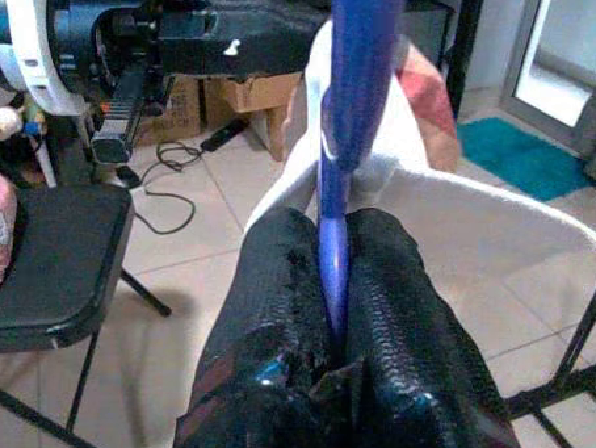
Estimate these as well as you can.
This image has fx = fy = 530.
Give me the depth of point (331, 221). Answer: 3.2 inches
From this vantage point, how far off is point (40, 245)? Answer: 33.7 inches
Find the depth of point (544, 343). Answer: 42.3 inches
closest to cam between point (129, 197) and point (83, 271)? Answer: point (83, 271)
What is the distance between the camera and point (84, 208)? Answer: 36.4 inches
